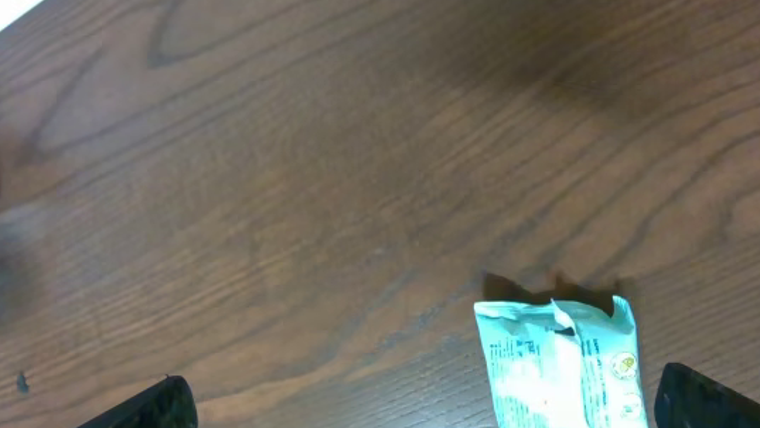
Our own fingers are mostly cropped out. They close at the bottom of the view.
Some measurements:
To line the gripper up with the pale green packet at column 562, row 350, it needs to move 7.0 centimeters right.
The distance from the camera to the pale green packet at column 562, row 350 is 22.0 centimeters.
